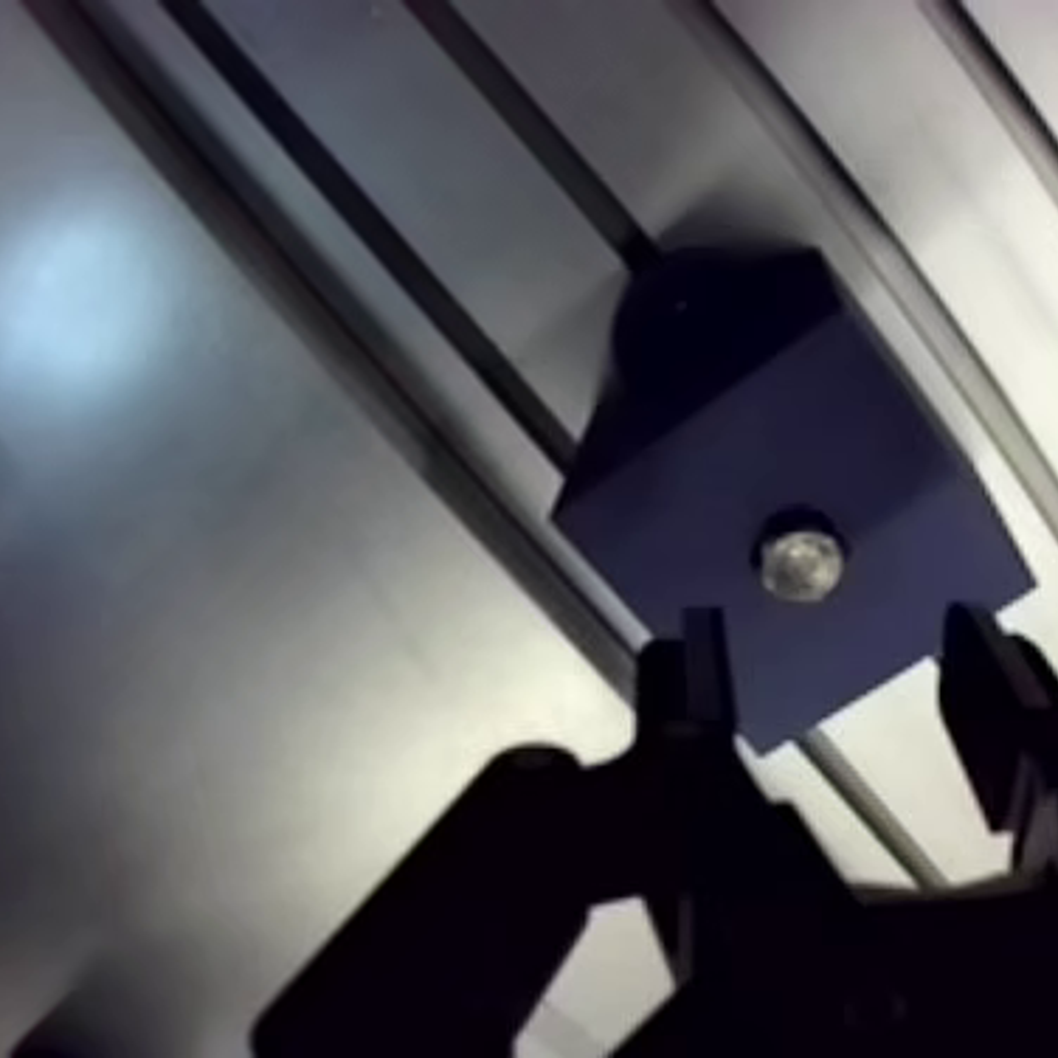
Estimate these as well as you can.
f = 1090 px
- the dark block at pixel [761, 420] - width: 0.072 meters
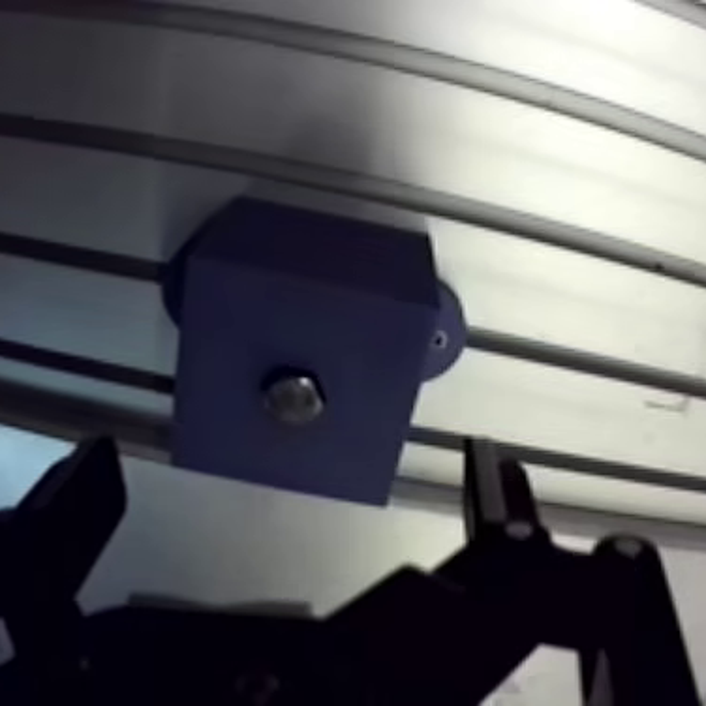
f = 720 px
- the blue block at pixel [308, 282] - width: 0.073 meters
